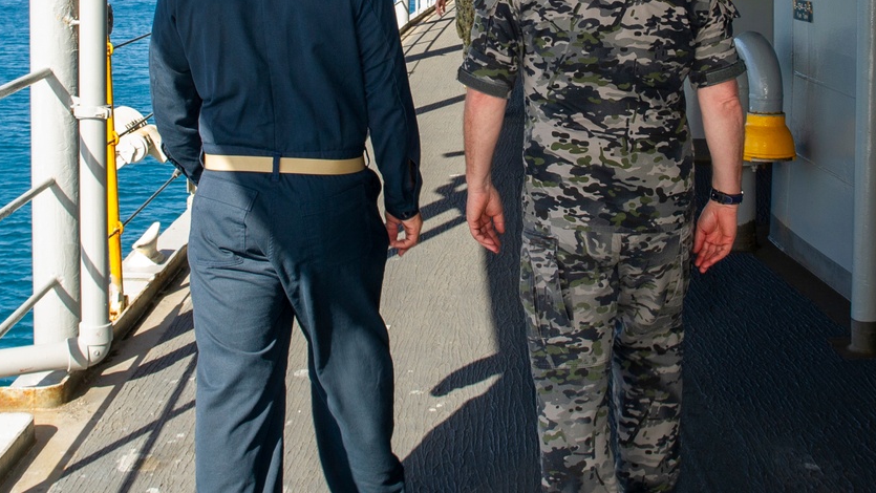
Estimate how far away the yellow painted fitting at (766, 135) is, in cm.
475.8
